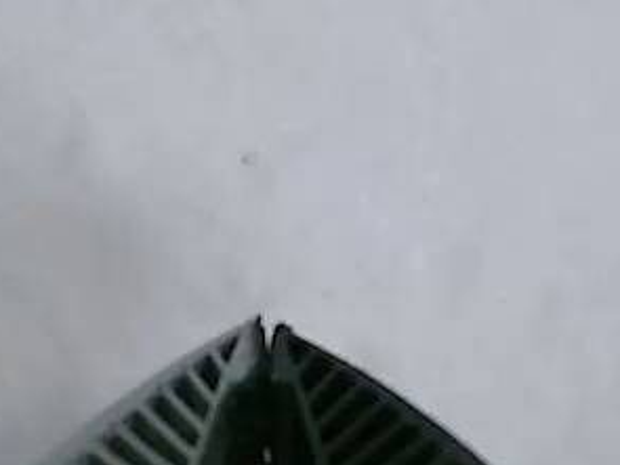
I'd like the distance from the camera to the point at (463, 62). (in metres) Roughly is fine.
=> 0.15 m.
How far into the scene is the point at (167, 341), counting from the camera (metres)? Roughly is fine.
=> 0.14 m.
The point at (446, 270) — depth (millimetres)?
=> 148 mm.
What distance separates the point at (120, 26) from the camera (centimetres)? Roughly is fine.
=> 14 cm.
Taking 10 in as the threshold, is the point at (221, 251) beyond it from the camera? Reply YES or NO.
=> NO.
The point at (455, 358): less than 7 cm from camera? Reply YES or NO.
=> NO.
